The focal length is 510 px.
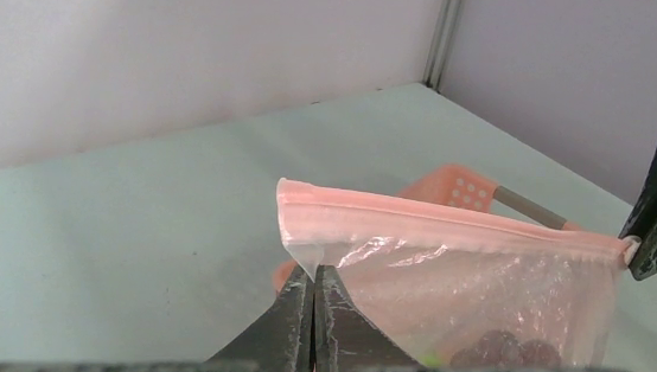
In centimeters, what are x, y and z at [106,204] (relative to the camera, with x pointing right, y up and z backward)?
(-25.6, -2.2, -58.3)

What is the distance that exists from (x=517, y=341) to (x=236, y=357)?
0.587ft

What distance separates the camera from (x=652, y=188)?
0.280 meters

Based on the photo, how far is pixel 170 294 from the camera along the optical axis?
0.487 m

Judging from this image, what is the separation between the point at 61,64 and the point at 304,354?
0.632m

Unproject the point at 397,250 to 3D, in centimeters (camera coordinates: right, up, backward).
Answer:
(2.2, -2.1, -16.4)

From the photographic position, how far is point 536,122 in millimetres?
900

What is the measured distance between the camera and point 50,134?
638mm

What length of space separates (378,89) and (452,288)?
79.7 cm

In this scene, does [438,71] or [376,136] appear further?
[438,71]

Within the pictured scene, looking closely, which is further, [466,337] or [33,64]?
[33,64]

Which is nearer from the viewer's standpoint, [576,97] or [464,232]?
[464,232]

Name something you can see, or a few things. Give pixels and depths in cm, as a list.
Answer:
- pinkish zipper (444, 222): 17.4 cm

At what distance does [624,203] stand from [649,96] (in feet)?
0.523

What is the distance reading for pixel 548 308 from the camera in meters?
0.232

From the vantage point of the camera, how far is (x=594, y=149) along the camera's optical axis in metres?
0.829

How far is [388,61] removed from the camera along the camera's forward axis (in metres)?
0.949

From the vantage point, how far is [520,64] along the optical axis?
2.942 feet
